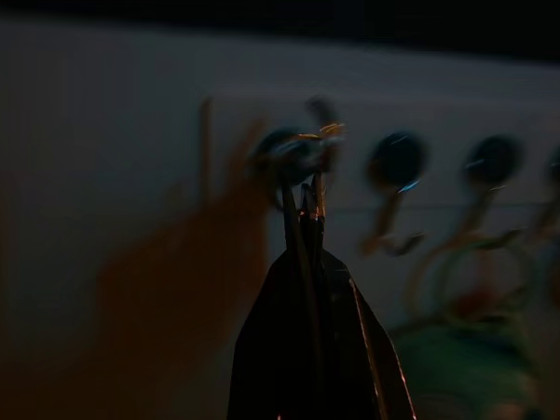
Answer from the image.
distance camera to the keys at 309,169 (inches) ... 4.9
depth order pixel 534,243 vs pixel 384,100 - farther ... pixel 534,243
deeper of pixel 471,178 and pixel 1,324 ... pixel 471,178
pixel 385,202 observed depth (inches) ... 5.5
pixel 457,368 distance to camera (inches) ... 5.8
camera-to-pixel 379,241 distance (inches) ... 5.7
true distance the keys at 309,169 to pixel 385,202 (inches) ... 1.3
